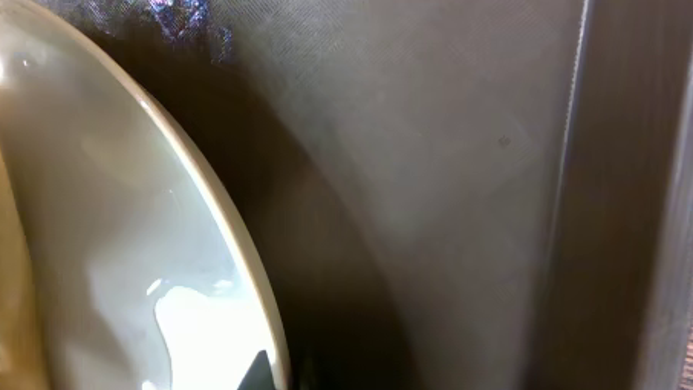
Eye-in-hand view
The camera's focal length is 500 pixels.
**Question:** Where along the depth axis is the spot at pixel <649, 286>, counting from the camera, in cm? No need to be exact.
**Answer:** 8 centimetres.

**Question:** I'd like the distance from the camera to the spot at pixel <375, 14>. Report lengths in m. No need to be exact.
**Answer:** 0.09 metres.

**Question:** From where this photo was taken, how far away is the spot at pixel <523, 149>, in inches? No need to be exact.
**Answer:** 3 inches.

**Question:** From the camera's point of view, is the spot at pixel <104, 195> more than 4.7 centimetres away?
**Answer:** Yes.

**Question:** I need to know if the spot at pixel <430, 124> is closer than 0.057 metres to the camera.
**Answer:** No.

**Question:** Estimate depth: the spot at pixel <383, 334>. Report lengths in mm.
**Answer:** 94 millimetres.

